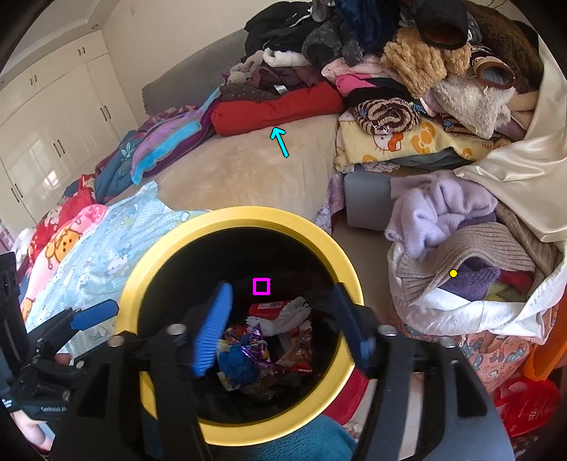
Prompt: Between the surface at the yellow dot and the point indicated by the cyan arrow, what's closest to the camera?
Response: surface at the yellow dot

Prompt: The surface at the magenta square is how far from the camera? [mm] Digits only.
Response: 380

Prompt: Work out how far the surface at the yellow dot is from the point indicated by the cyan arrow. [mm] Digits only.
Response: 655

